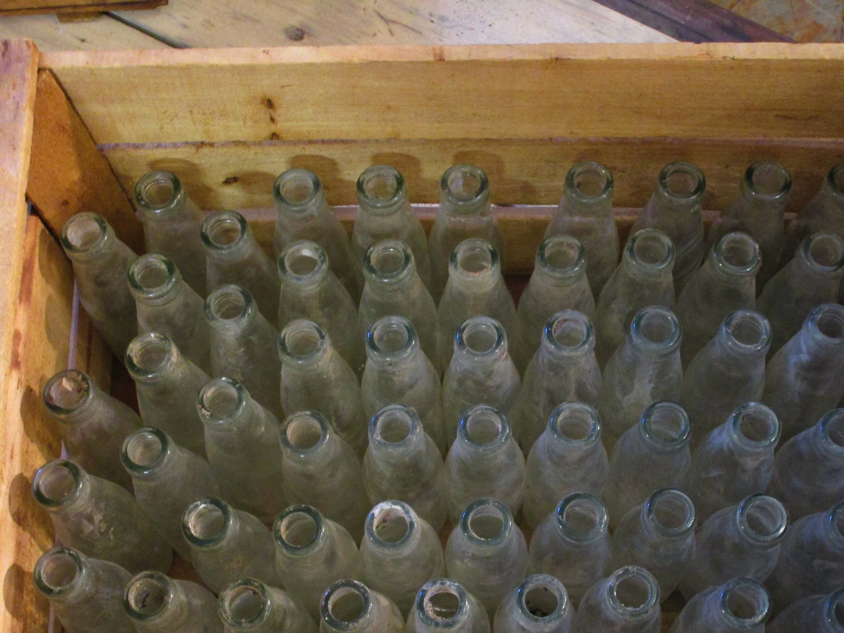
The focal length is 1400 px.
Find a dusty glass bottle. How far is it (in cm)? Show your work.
Position in the image: (102, 277)
Endpoints: (82, 213), (123, 358)
Size in pixels = √((123 - 82)² + (358 - 213)²) = 151 px
True size ≈ 8.5 cm
Depth = focal length × true size / size in pixels = 1400 × 8.5 / 151 = 78.8 cm
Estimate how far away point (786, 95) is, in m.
0.79
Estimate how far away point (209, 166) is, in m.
0.82
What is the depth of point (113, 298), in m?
0.80
